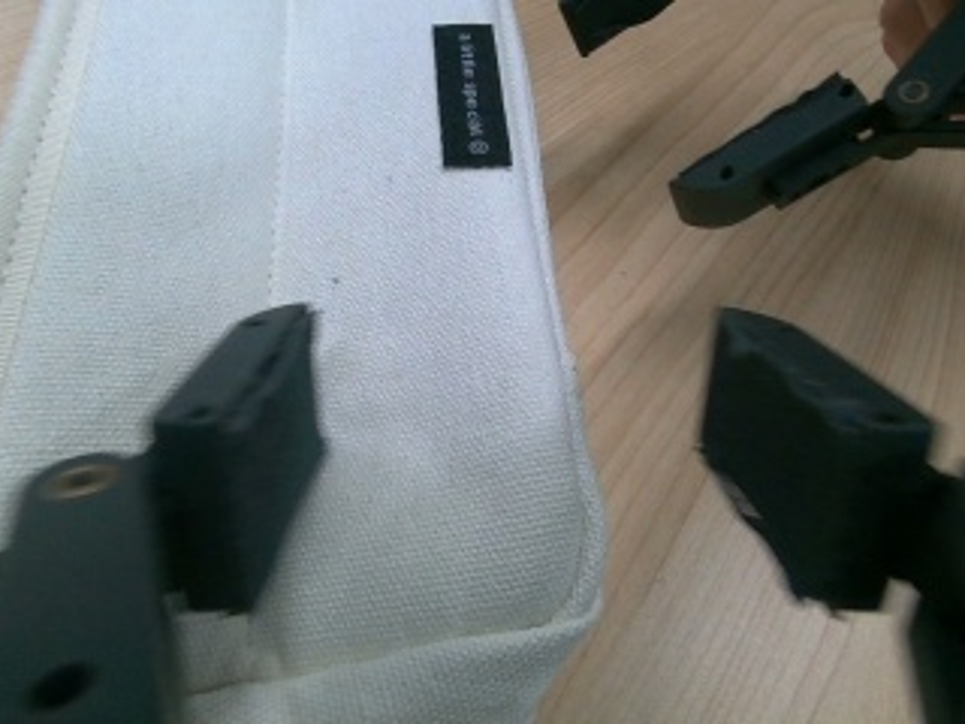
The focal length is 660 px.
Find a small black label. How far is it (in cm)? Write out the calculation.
Pixel: (471, 95)
Edge pixels: (437, 99), (500, 94)
Size in pixels = sqrt((500 - 437)**2 + (99 - 94)**2) = 63 px
Physical size ~ 1.1 cm
Depth = focal length * physical size / size in pixels = 660 * 1.1 / 63 = 11.5 cm
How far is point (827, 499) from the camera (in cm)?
7.1
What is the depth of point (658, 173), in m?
0.21
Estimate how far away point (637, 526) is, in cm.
15.4
